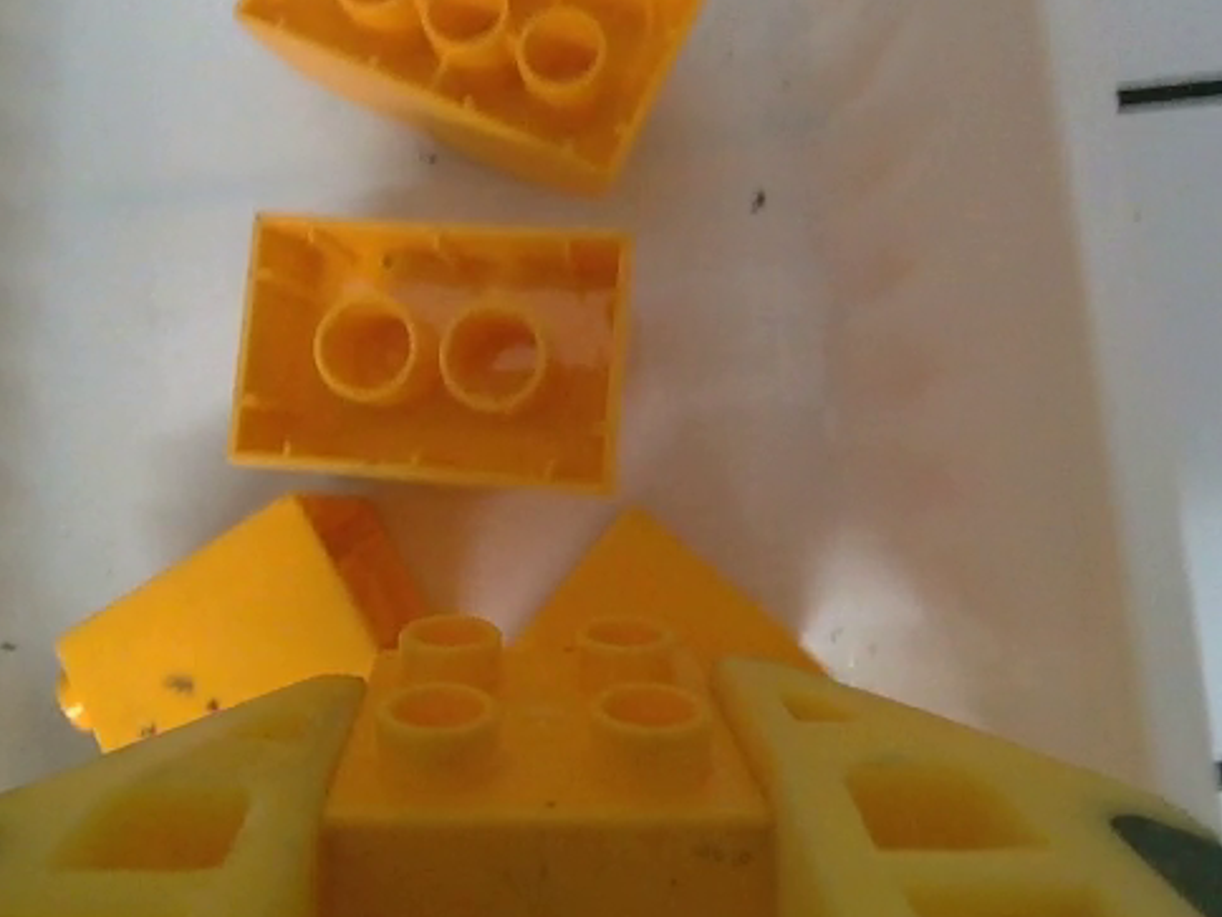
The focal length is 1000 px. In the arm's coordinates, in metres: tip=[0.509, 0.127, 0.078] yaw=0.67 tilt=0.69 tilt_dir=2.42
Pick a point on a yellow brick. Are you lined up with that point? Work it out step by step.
Yellow brick: pixel (521, 812)
Going straight down, the gripper lands at: (536, 722)
Gap right in the picture ≈ 0.003 m
Gap up in the picture ≈ -0.001 m
Picture right, in the arm's axes = (cos(yaw), sin(yaw)) = (cos(0.67), sin(0.67)) = (0.784, 0.621)
Picture up, in the arm's axes = (-sin(yaw), cos(yaw)) = (-0.621, 0.784)
Move = gap right × picture right + gap up × picture up = 0.003 × (0.784, 0.621) + (-0.001) × (-0.621, 0.784) = (0.003, 0.001) m
Goal = tip + move = (0.509, 0.127) + (0.003, 0.001) = (0.512, 0.128) m
Length of the move = √(0.003² + 0.001²) = 0.003 m
Lined up (within 0.02 m)? 0.003 < 0.02, so yes
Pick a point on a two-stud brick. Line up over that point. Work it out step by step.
Two-stud brick: pixel (435, 352)
Going straight down, the gripper lands at: (536, 722)
Gap right in the picture ≈ -0.015 m
Gap up in the picture ≈ 0.041 m
Picture right, in the arm's axes = (cos(yaw), sin(yaw)) = (cos(0.67), sin(0.67)) = (0.784, 0.621)
Picture up, in the arm's axes = (-sin(yaw), cos(yaw)) = (-0.621, 0.784)
Move = gap right × picture right + gap up × picture up = -0.015 × (0.784, 0.621) + 0.041 × (-0.621, 0.784) = (-0.037, 0.023) m
Goal = tip + move = (0.509, 0.127) + (-0.037, 0.023) = (0.472, 0.150) m
Length of the move = √((-0.037)² + 0.023²) = 0.044 m
Lined up before moving (within 0.02 m)? 0.044 ≥ 0.02, so no
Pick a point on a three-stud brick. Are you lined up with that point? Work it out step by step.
Three-stud brick: pixel (470, 18)
Going straight down, the gripper lands at: (536, 722)
Gap right in the picture ≈ -0.013 m
Gap up in the picture ≈ 0.095 m
Picture right, in the arm's axes = (cos(yaw), sin(yaw)) = (cos(0.67), sin(0.67)) = (0.784, 0.621)
Picture up, in the arm's axes = (-sin(yaw), cos(yaw)) = (-0.621, 0.784)
Move = gap right × picture right + gap up × picture up = -0.013 × (0.784, 0.621) + 0.095 × (-0.621, 0.784) = (-0.069, 0.066) m
Goal = tip + move = (0.509, 0.127) + (-0.069, 0.066) = (0.440, 0.193) m
Length of the move = √((-0.069)² + 0.066²) = 0.095 m
Lined up (within 0.02 m)? 0.095 ≥ 0.02, so no
